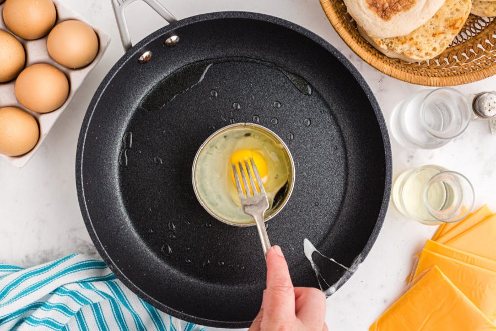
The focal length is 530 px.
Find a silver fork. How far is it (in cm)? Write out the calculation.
Position in the image: (253, 199)
Opposite edges: (245, 160), (266, 254)
Size in the image = sqrt((266 - 245)**2 + (254 - 160)**2) = 96 px
True size ~ 8.3 cm
Depth = focal length * true size / size in the image = 530 * 8.3 / 96 = 45.8 cm
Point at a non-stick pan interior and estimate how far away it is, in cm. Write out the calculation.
Position in the image: (172, 134)
Opposite edges: (90, 234), (368, 90)
Size in the image = sqrt((368 - 90)**2 + (234 - 90)**2) = 313 px
True size ~ 29.5 cm
Depth = focal length * true size / size in the image = 530 * 29.5 / 313 = 50.0 cm
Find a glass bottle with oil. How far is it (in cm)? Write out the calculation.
Position in the image: (432, 195)
Opposite edges: (393, 190), (473, 199)
Size in the image = sqrt((473 - 393)**2 + (199 - 190)**2) = 81 px
True size ~ 8.0 cm
Depth = focal length * true size / size in the image = 530 * 8.0 / 81 = 52.3 cm
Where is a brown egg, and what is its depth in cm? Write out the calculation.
Position in the image: (41, 88)
Opposite edges: (16, 85), (68, 90)
Size in the image = sqrt((68 - 16)**2 + (90 - 85)**2) = 52 px
True size ~ 4.6 cm
Depth = focal length * true size / size in the image = 530 * 4.6 / 52 = 46.9 cm
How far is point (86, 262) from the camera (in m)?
0.511
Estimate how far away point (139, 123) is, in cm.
50.2
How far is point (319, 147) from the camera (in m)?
0.506
